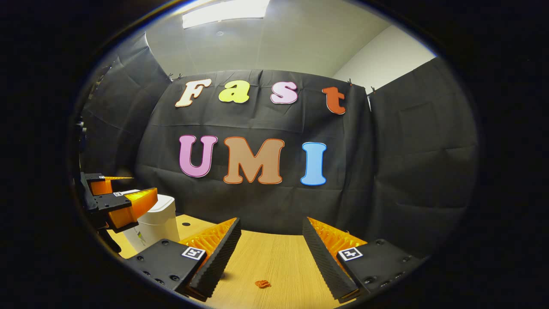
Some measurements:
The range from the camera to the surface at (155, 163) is 30 inches.
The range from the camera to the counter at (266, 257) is 19 inches.
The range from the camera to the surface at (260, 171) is 31 inches.
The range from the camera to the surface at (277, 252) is 21 inches.
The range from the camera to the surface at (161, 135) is 31 inches.
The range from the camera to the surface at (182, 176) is 32 inches.
